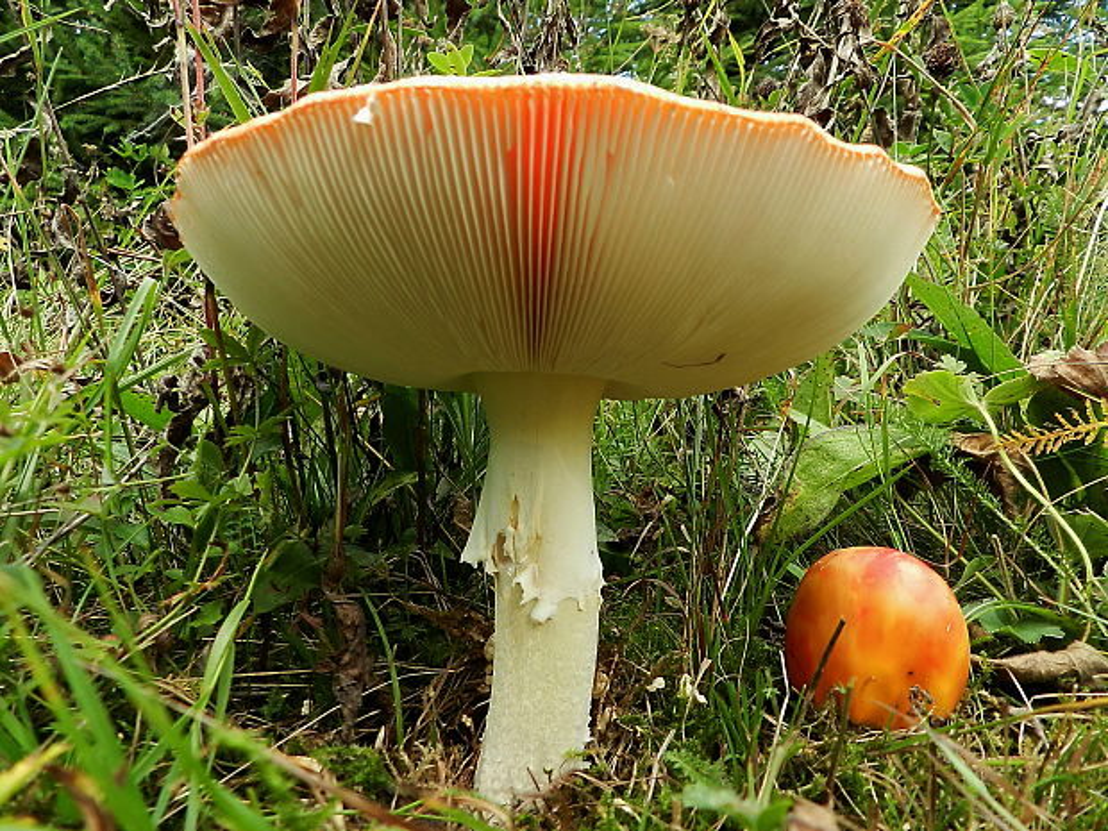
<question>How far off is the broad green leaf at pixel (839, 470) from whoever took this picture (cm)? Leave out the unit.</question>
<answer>33.1</answer>
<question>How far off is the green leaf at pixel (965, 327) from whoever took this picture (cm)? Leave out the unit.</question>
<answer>35.1</answer>
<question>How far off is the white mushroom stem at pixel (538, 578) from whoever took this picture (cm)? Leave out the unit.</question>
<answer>27.2</answer>
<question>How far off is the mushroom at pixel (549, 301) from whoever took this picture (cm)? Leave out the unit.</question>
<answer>24.0</answer>
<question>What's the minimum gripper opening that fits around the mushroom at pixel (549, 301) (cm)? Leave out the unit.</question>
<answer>13.9</answer>
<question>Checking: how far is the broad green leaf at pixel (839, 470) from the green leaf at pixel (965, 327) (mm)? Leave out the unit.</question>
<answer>61</answer>
